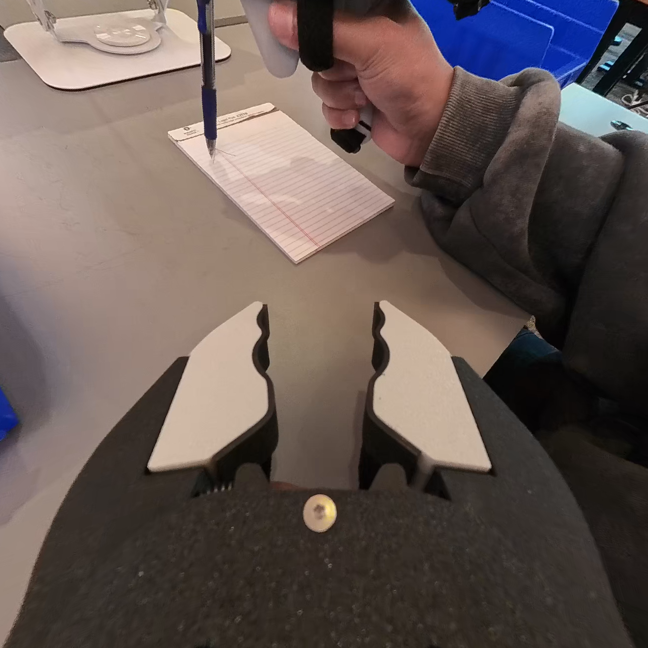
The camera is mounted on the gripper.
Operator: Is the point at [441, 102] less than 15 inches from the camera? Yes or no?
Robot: Yes.
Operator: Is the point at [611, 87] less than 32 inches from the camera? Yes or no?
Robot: No.
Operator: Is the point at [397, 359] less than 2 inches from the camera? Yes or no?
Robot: No.
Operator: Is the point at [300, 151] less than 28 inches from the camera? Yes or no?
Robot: Yes.
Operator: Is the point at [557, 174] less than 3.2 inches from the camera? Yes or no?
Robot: No.
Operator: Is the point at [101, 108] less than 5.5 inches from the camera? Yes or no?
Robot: No.
